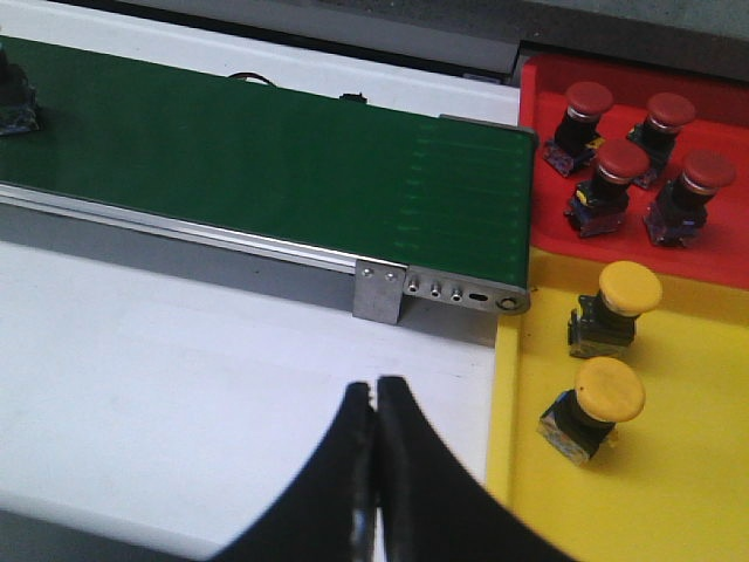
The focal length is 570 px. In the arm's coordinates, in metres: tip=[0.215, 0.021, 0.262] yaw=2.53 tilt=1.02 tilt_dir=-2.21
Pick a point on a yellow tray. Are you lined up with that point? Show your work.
Yellow tray: at (664, 497)
Where the gripper would land if it went straight down: below the image
Gap right in the image ~ 0.186 m
Gap up in the image ~ 0.063 m
Image right, in the arm's axes = (cos(yaw), sin(yaw)) = (cos(2.53), sin(2.53)) = (-0.819, 0.574)
Image up, in the arm's axes = (-sin(yaw), cos(yaw)) = (-0.574, -0.819)
Move = gap right * image right + gap up * image up = 0.186 * (-0.819, 0.574) + 0.063 * (-0.574, -0.819) = (-0.188, 0.055) m
Target = tip + move = (0.215, 0.021) + (-0.188, 0.055) = (0.027, 0.076) m
Distance to move = sqrt((-0.188)**2 + 0.055**2) = 0.196 m
Lined up (within 0.02 m)? 0.196 >= 0.02, so no
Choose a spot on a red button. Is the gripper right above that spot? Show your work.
Red button: at (589, 98)
Where the gripper would land if it went straight down: below the image
Gap right in the image ~ 0.179 m
Gap up in the image ~ 0.348 m
Image right, in the arm's axes = (cos(yaw), sin(yaw)) = (cos(2.53), sin(2.53)) = (-0.819, 0.574)
Image up, in the arm's axes = (-sin(yaw), cos(yaw)) = (-0.574, -0.819)
Move = gap right * image right + gap up * image up = 0.179 * (-0.819, 0.574) + 0.348 * (-0.574, -0.819) = (-0.346, -0.182) m
Target = tip + move = (0.215, 0.021) + (-0.346, -0.182) = (-0.131, -0.161) m
Distance to move = sqrt((-0.346)**2 + (-0.182)**2) = 0.391 m
Lined up (within 0.02 m)? 0.391 >= 0.02, so no
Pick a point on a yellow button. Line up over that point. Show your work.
Yellow button: at (610, 391)
Where the gripper would land if it went straight down: below the image
Gap right in the image ~ 0.133 m
Gap up in the image ~ 0.096 m
Image right, in the arm's axes = (cos(yaw), sin(yaw)) = (cos(2.53), sin(2.53)) = (-0.819, 0.574)
Image up, in the arm's axes = (-sin(yaw), cos(yaw)) = (-0.574, -0.819)
Move = gap right * image right + gap up * image up = 0.133 * (-0.819, 0.574) + 0.096 * (-0.574, -0.819) = (-0.164, -0.002) m
Target = tip + move = (0.215, 0.021) + (-0.164, -0.002) = (0.051, 0.019) m
Distance to move = sqrt((-0.164)**2 + (-0.002)**2) = 0.164 m
Lined up to begin with (within 0.02 m)? 0.164 >= 0.02, so no
